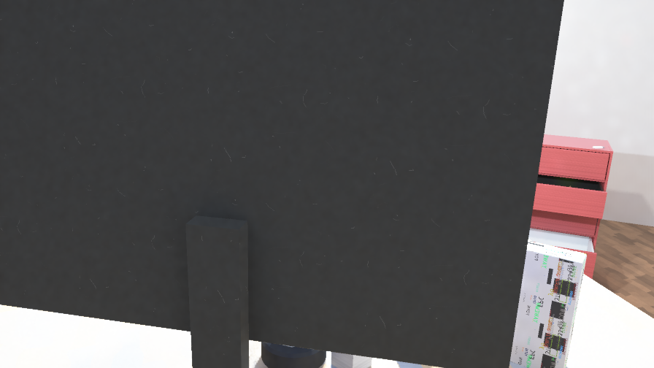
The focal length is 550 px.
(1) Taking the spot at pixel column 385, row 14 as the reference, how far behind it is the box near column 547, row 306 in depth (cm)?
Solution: 28.8 cm
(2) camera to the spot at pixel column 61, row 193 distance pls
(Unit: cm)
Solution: 58.3 cm
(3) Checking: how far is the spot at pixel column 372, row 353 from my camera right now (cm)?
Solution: 56.5 cm
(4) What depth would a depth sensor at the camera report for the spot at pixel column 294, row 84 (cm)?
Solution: 50.1 cm
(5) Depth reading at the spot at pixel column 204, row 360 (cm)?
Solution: 57.6 cm
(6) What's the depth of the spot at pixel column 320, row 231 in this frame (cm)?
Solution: 53.7 cm
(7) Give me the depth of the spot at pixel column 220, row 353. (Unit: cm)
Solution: 56.9 cm
